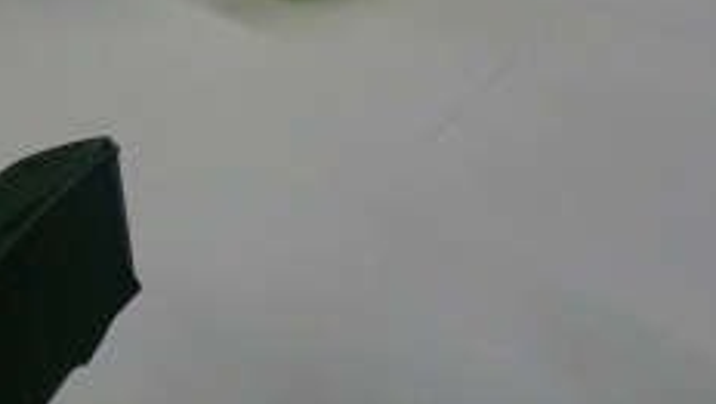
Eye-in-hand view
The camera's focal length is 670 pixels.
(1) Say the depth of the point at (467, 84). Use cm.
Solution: 24.5
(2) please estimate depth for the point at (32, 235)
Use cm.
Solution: 7.0
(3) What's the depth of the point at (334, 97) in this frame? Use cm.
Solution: 24.0
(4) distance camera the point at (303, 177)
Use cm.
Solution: 21.0
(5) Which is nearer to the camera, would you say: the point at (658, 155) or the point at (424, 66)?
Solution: point at (658, 155)
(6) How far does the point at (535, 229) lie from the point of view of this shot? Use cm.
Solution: 19.2
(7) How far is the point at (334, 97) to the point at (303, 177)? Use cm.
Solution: 4.3
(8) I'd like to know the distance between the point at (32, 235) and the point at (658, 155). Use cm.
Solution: 19.5
